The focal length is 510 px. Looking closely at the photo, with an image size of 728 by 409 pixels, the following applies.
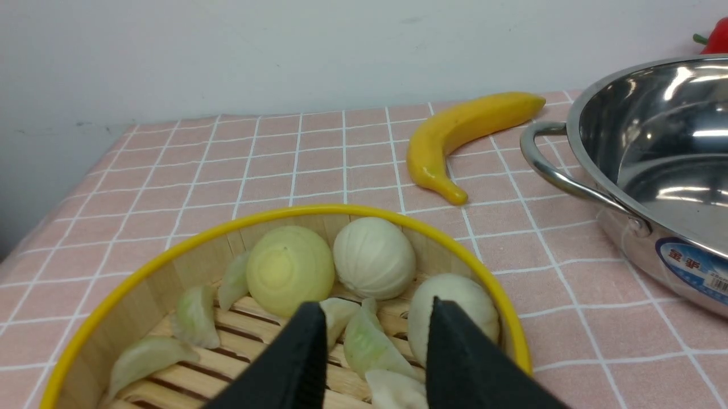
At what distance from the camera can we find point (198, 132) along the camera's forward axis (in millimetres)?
525

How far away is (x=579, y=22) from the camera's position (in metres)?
0.51

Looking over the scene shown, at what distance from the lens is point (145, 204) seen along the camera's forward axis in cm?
43.0

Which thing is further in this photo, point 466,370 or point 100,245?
point 100,245

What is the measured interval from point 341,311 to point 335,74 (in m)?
0.32

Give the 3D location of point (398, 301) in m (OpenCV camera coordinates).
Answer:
(0.019, 0.055, 0.308)

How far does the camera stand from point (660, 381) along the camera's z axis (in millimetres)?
259

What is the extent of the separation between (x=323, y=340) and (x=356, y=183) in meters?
0.33

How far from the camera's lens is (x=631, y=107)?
38.3cm

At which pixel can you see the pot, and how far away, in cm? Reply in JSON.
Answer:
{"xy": [654, 165], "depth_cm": 39.0}

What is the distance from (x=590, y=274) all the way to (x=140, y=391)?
0.890 feet

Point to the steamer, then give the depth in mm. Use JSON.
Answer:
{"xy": [170, 272], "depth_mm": 312}

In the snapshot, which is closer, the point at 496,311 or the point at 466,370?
the point at 466,370

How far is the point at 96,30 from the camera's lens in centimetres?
50.3

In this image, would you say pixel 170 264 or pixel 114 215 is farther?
pixel 114 215

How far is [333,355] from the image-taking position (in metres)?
0.29

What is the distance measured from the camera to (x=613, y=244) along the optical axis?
340 mm

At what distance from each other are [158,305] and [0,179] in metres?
0.43

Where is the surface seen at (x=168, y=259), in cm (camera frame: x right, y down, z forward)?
(-11.9, 2.9, 30.9)
